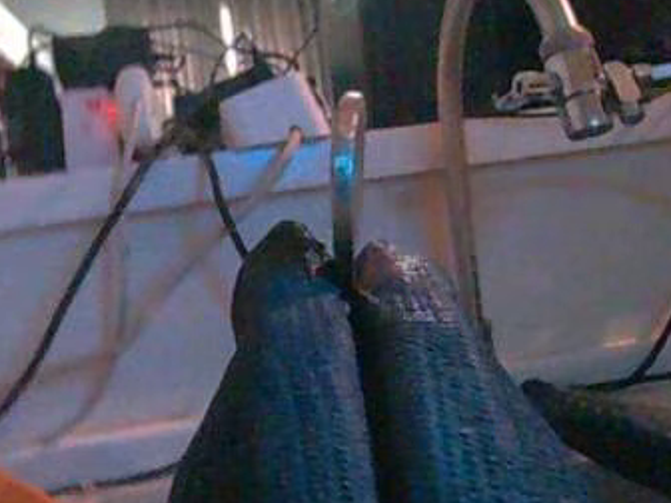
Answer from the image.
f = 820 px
Operator: Is it the case that point (378, 62) is closer to the camera than point (460, 198)?
[A] Yes
[B] No
Robot: B
Operator: i need the depth for point (266, 138)
[A] 119.1 cm
[B] 25.8 cm
[C] 55.4 cm
Robot: C
Operator: depth check: point (334, 386) vs point (98, 216), which is farther
[A] point (334, 386)
[B] point (98, 216)
Robot: B
Operator: If I'm looking through this camera, how far away is point (114, 264)?
[A] 29.7 cm
[B] 56.5 cm
Robot: B
Operator: Based on this photo, what's the distance between point (460, 198) and point (98, 216)?
[A] 263.1 cm
[B] 120.6 cm
[C] 25.3 cm
[D] 55.3 cm
Robot: C
Operator: Please tell me the depth of point (330, 402) as seen from the camera.
[A] 3.8 cm
[B] 2.2 cm
[C] 6.6 cm
[D] 1.3 cm
Robot: C
